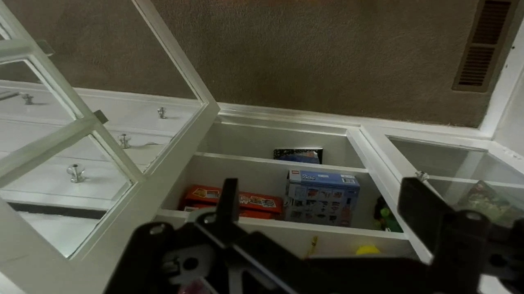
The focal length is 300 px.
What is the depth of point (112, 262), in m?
0.40
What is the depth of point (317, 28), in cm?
109.7
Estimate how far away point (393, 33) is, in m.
1.09
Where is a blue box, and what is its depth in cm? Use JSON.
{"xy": [321, 192], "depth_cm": 84.0}
